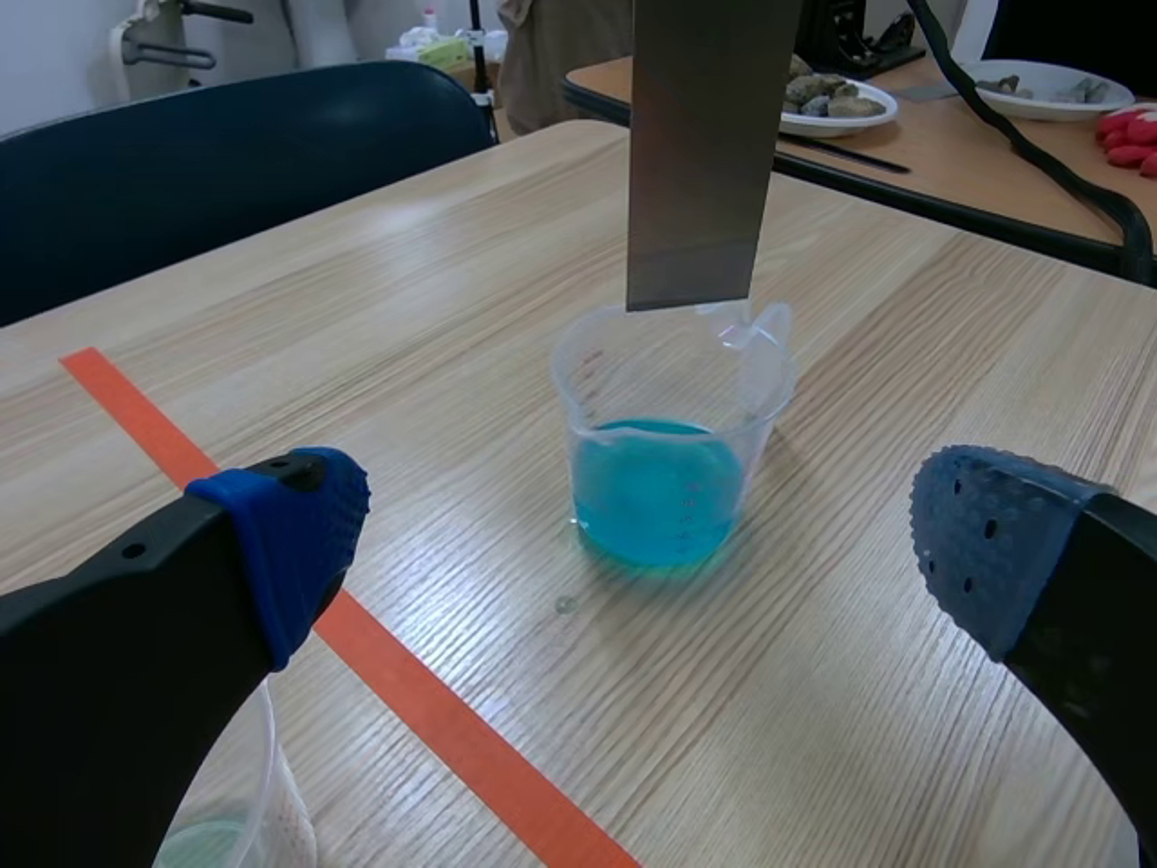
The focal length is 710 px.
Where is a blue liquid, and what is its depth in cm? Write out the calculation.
Position in the image: (660, 494)
Endpoints: (575, 492), (740, 492)
Span in the image = 740 − 575 = 165 px
Actual span ≈ 6.8 cm
Depth = focal length × actual span / span in the image = 710 × 6.8 / 165 = 29.3 cm
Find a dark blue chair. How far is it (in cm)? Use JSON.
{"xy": [219, 172], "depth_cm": 55.9}
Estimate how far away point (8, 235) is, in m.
0.472
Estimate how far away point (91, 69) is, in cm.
178.5
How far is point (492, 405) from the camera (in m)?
0.392
